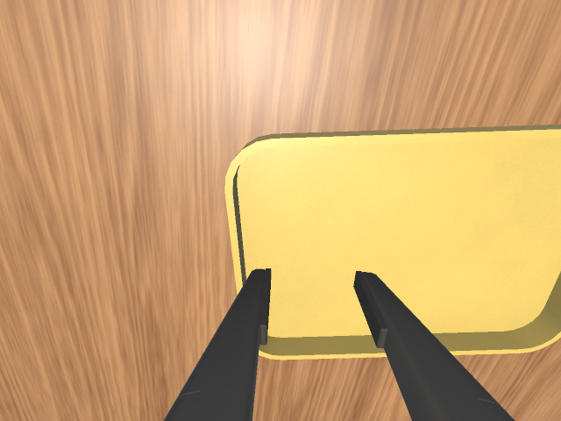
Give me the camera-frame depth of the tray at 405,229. Approximately 9.8 centimetres
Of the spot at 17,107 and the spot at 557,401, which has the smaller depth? The spot at 17,107
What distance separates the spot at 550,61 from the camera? Approximately 7.9 centimetres
